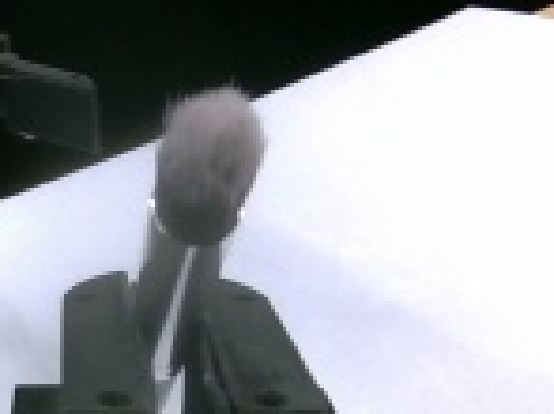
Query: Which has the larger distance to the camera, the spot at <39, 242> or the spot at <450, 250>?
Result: spot at <39, 242>
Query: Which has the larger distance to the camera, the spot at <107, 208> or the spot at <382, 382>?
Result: spot at <107, 208>
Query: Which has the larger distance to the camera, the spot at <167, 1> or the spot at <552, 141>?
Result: spot at <167, 1>
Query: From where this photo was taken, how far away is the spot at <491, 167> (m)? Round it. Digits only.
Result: 0.43
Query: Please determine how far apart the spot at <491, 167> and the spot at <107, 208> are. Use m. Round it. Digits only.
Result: 0.21
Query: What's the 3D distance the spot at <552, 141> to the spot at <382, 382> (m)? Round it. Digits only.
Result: 0.19
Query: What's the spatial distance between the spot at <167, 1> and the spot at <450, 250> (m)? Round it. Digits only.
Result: 0.60
